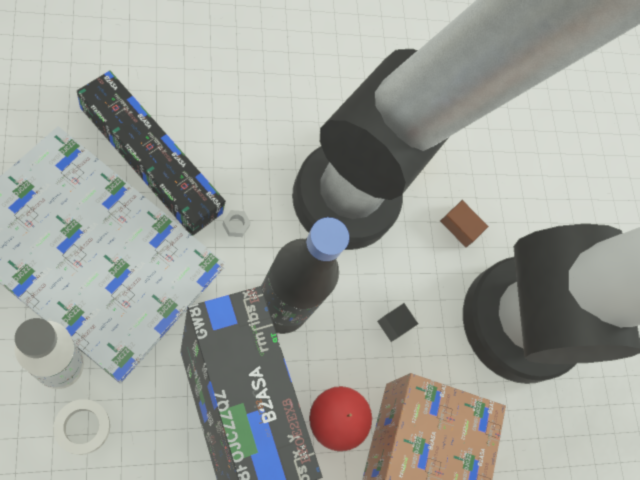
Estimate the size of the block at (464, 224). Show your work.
Physical size ≈ 4.2 cm
Edge pixels: (451, 210), (477, 237)
Size in the image = √((477 - 451)² + (237 - 210)²) = 37 px
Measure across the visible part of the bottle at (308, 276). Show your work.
Physical size ≈ 5.8 cm
Edge pixels: (279, 250), (328, 294)
Size in the image = √((328 - 279)² + (294 - 250)²) = 66 px
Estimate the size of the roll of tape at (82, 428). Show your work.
Physical size ≈ 5.1 cm
Edge pixels: (62, 408), (100, 446)
Size in the image = √((100 - 62)² + (446 - 408)²) = 54 px
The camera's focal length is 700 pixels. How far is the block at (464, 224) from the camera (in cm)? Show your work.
Depth = focal length × physical size / size in the image = 700 × 4.2 / 37 = 79.5 cm
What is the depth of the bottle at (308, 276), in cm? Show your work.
Depth = focal length × physical size / size in the image = 700 × 5.8 / 66 = 61.5 cm
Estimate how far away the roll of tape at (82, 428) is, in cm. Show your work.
Depth = focal length × physical size / size in the image = 700 × 5.1 / 54 = 66.1 cm
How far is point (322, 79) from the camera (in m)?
0.856
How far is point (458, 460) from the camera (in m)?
0.658
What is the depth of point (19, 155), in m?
0.746
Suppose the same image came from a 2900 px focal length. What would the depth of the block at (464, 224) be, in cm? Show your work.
Depth = focal length × physical size / size in the image = 2900 × 4.2 / 37 = 329.2 cm
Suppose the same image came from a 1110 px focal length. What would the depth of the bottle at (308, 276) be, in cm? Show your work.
Depth = focal length × physical size / size in the image = 1110 × 5.8 / 66 = 97.5 cm
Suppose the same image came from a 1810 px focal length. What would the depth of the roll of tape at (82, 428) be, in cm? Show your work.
Depth = focal length × physical size / size in the image = 1810 × 5.1 / 54 = 170.9 cm
